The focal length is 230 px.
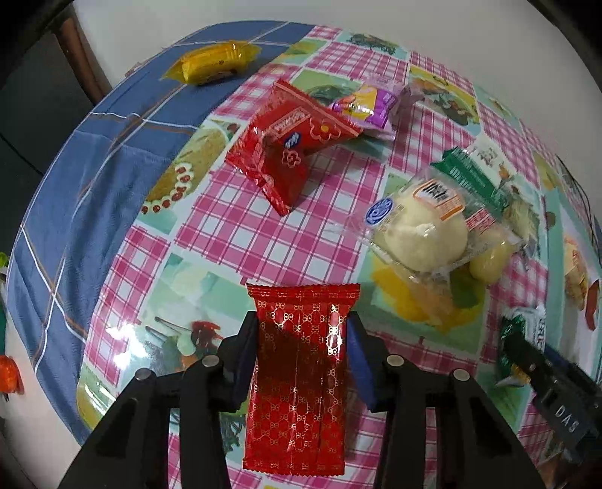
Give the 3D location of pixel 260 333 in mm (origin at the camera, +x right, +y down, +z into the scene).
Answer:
(-20, 38, 112)

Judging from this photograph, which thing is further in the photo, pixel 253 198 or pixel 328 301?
pixel 253 198

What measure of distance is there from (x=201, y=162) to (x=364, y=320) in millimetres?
171

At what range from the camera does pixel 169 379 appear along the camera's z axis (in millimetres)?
68

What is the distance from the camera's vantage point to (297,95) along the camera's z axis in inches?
5.20

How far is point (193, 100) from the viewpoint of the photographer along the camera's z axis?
0.192 m

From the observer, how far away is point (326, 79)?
203 millimetres

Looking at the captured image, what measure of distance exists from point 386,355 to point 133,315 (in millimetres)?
161

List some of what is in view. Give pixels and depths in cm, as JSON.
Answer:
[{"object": "shiny red foil snack packet", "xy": [299, 372], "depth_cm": 10.5}, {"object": "tabletop", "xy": [241, 233], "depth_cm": 14.9}]

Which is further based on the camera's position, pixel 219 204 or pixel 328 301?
pixel 219 204

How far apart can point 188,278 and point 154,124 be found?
184 millimetres

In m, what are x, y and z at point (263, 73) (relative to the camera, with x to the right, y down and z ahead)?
(-0.044, -0.220, 0.207)

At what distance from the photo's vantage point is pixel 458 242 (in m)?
0.107

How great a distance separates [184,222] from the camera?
5.94 inches

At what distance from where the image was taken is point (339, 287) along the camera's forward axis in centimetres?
11.8

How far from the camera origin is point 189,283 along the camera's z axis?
0.456 ft

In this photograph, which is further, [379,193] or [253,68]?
[253,68]

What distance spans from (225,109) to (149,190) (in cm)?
10.9
